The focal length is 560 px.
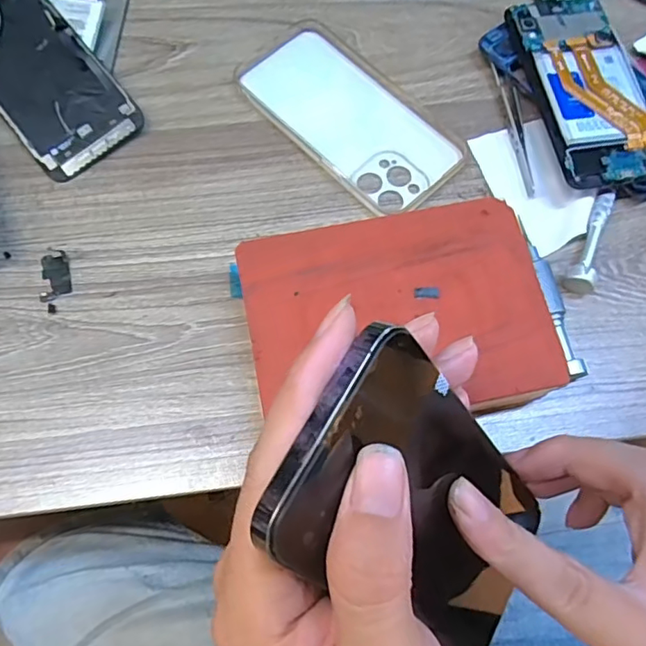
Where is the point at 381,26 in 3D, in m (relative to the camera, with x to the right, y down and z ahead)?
(0.043, -0.221, 0.415)

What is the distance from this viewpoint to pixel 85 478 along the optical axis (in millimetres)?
309

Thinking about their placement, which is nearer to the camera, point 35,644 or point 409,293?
point 409,293

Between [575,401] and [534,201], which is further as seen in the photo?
[534,201]

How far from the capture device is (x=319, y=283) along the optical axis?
303 millimetres

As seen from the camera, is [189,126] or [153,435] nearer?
[153,435]

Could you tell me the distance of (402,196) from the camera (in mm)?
366

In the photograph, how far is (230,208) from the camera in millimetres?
363

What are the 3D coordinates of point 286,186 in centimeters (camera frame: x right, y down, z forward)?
(-2.4, -9.1, 37.1)

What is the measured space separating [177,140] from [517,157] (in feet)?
0.761

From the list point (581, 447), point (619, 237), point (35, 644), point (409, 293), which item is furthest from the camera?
point (35, 644)

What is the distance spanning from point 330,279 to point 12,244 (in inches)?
8.21

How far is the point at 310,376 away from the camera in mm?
162

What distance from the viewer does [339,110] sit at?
384 millimetres

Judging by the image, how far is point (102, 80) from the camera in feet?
1.247

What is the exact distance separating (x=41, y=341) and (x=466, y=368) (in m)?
0.257

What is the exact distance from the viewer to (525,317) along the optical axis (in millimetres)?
301

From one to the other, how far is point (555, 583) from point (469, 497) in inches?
1.62

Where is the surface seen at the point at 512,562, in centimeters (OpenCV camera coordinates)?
(6.7, 8.5, 19.7)

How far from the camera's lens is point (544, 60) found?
0.378 meters

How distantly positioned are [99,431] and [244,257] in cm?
12.9

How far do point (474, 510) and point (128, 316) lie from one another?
0.769 ft

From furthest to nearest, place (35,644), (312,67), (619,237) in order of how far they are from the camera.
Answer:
(35,644), (312,67), (619,237)
